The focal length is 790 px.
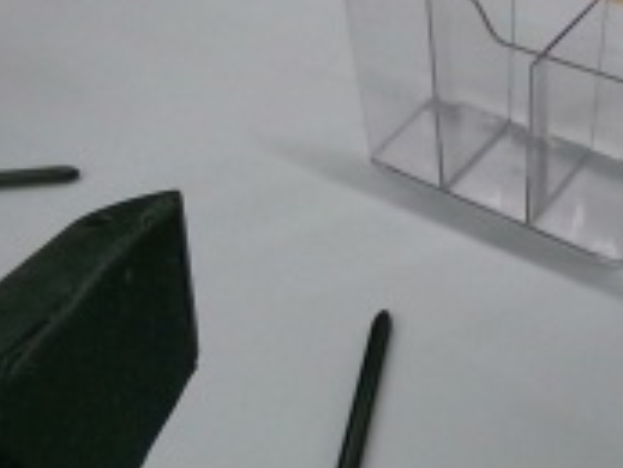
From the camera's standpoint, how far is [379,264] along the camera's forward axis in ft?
1.01

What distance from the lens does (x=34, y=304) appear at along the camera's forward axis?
74mm

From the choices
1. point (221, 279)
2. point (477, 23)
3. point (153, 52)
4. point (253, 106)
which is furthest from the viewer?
point (153, 52)

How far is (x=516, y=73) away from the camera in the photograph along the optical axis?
0.843 feet

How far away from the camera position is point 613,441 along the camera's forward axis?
0.783ft

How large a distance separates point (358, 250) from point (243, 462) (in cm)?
9.4

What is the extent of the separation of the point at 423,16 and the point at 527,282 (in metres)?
0.11

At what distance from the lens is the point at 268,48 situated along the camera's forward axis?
0.43 m

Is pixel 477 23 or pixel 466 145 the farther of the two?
pixel 466 145

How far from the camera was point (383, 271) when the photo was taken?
305 millimetres

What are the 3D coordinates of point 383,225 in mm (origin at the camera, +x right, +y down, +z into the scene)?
(30, -4, 323)

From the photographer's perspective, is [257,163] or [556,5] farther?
[257,163]

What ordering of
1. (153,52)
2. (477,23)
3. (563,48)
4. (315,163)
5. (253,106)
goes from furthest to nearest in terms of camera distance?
(153,52)
(253,106)
(315,163)
(563,48)
(477,23)

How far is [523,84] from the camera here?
25.7 centimetres

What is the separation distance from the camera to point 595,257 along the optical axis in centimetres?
29.0

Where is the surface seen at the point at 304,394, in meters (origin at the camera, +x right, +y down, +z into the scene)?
(-0.001, 0.054, 0.274)

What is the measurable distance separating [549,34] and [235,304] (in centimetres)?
16.2

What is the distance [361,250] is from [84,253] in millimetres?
237

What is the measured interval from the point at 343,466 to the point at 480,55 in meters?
0.14

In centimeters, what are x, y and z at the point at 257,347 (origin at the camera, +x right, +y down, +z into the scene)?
(-1.8, 4.0, 29.2)

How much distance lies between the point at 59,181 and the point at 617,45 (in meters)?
0.25

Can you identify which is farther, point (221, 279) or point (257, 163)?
point (257, 163)

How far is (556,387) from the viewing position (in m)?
0.26
